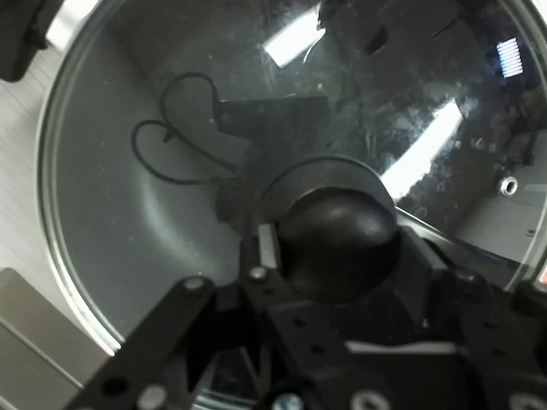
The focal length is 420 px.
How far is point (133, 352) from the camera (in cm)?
9.3
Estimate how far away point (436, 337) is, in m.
0.128
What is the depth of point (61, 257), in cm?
19.7
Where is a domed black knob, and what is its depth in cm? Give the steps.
Location: (337, 229)
Edge pixels: (282, 248), (397, 241)
Size in the image = sqrt((397 - 282)**2 + (248 - 241)**2) = 115 px
Actual size ~ 4.2 cm
Distance from the camera = focal length * actual size / size in the image = 420 * 4.2 / 115 = 15.3 cm
